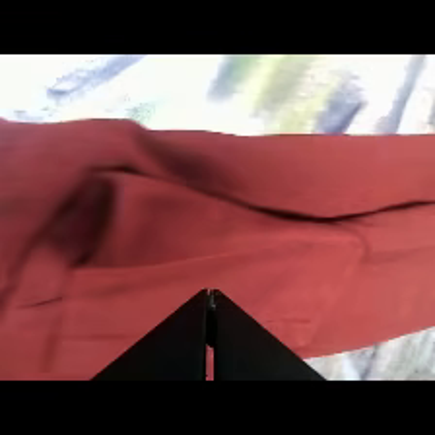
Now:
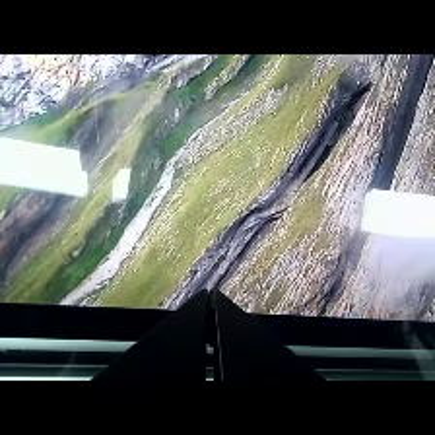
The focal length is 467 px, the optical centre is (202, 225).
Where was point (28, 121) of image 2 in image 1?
out of view
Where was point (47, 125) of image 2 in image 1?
out of view
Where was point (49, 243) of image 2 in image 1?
out of view
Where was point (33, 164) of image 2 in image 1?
out of view
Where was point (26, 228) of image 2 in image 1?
out of view
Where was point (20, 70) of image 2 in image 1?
out of view
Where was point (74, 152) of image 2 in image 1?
out of view
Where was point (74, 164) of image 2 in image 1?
out of view
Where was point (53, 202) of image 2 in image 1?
out of view
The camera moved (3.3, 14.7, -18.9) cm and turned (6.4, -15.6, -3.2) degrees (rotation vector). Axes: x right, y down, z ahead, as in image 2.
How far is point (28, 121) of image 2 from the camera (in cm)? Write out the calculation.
Match in image 1: out of view, so can't triangulate
Estimated depth ≈ 43.5 cm
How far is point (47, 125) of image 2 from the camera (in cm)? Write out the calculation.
Match in image 1: out of view, so can't triangulate
Estimated depth ≈ 43.8 cm
